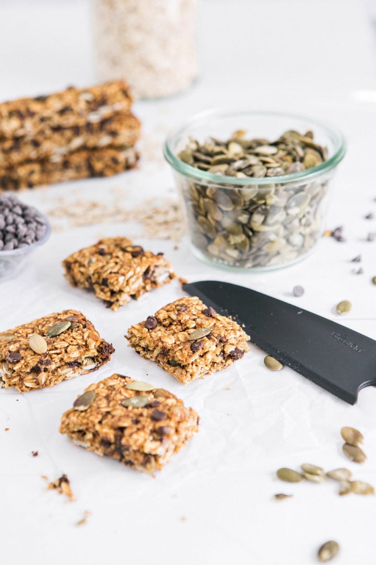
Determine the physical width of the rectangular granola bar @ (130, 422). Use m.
0.039 m.
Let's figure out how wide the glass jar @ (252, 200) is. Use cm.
10.6 cm.
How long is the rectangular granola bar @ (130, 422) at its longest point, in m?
0.063 m.
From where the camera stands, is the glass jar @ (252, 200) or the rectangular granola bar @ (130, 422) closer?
The rectangular granola bar.
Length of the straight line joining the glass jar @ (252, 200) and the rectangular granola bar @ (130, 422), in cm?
16.0 cm.
